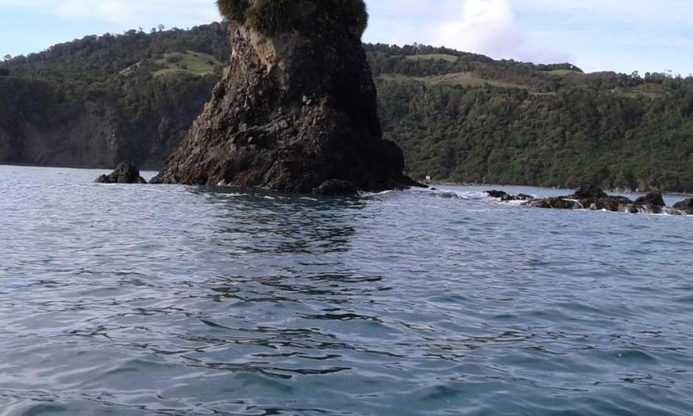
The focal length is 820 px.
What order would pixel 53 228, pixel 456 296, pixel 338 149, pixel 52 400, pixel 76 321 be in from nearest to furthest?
pixel 52 400, pixel 76 321, pixel 456 296, pixel 53 228, pixel 338 149

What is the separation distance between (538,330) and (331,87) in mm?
38414

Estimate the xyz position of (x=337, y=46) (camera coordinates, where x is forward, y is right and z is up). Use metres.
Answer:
(49.10, -0.54, 9.65)

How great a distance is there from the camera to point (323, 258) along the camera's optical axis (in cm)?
1584

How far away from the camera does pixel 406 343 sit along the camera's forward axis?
8.99 m

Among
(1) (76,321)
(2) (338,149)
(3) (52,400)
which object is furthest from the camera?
(2) (338,149)

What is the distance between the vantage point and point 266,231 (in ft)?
66.5

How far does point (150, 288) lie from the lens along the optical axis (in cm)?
1171

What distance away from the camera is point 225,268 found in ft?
45.3

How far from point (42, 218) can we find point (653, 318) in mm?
16629

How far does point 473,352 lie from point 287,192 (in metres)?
32.0

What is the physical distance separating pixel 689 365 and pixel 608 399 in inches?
76.3

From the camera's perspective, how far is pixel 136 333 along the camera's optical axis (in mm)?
8943

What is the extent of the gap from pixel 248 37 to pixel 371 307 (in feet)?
136

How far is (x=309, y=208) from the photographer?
98.0ft

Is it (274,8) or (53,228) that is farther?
(274,8)

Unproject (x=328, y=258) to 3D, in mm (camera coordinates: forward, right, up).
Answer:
(15886, -338, -976)

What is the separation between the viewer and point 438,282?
13553mm

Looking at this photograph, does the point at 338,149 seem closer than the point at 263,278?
No

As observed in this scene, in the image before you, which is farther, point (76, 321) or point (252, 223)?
point (252, 223)

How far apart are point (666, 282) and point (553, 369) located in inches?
305

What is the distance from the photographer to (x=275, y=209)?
27964 millimetres

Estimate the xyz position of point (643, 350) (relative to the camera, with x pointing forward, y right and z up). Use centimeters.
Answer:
(925, 333, -159)
